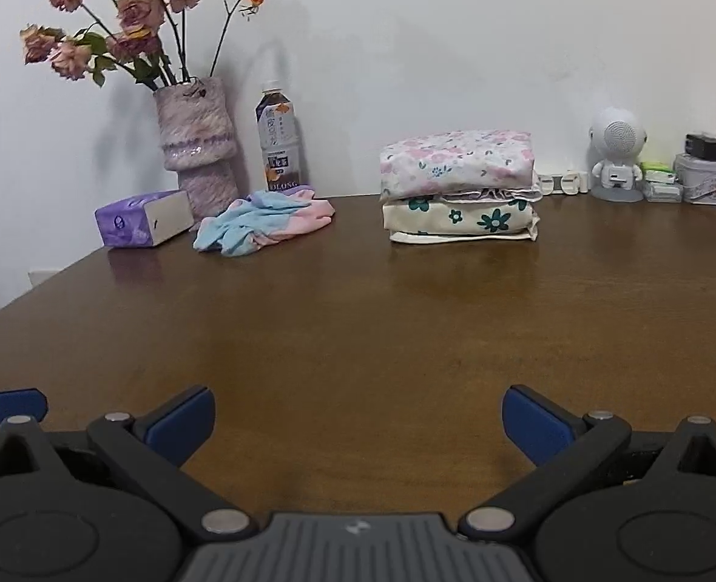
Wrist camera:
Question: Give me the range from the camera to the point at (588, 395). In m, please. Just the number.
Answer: 0.242

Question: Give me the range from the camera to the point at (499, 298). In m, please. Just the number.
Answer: 0.367

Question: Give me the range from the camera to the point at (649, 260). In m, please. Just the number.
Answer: 0.389

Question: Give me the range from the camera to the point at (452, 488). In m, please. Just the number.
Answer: 0.202

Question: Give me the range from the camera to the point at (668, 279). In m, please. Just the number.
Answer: 0.347

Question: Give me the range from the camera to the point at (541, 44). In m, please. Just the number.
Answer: 0.578

